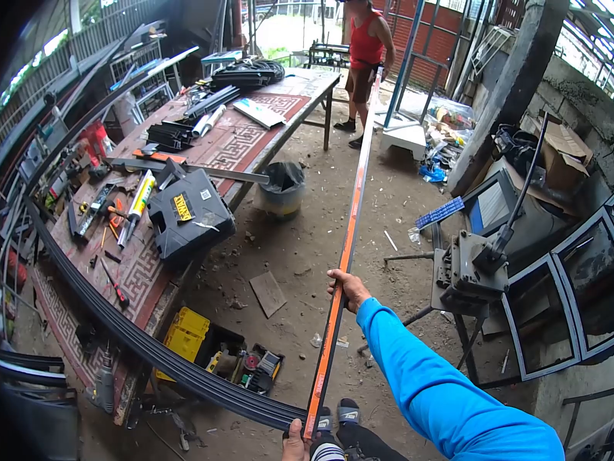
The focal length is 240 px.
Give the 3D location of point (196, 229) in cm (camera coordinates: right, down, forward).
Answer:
(-33.9, -0.3, 66.8)

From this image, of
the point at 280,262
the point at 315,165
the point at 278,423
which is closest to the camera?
the point at 278,423

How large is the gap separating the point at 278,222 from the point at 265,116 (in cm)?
78.6

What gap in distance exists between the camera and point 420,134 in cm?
208.3

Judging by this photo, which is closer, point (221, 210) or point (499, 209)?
point (221, 210)

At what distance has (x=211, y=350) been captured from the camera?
113.5cm

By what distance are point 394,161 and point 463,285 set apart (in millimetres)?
1673

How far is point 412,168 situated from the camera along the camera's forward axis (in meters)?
2.001

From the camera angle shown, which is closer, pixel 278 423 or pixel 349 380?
pixel 278 423

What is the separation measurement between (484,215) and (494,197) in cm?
17.4

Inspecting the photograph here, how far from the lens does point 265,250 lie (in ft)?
5.285

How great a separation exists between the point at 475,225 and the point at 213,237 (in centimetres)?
176.0

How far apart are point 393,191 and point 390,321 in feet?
5.507

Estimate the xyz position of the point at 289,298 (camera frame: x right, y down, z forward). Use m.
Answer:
(-0.110, 0.414, 1.412)

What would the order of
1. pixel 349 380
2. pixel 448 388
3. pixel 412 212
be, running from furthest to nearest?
1. pixel 412 212
2. pixel 349 380
3. pixel 448 388

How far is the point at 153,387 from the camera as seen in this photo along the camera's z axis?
2.118 feet

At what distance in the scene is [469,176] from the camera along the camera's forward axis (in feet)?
5.078

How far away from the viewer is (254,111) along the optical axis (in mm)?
1193

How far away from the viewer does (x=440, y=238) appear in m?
1.543

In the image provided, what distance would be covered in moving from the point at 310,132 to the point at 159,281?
2.099 m

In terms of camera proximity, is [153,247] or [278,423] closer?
[278,423]

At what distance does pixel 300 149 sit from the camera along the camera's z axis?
2225 mm

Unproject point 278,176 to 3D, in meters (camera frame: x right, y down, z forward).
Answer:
(-0.200, -0.366, 1.572)
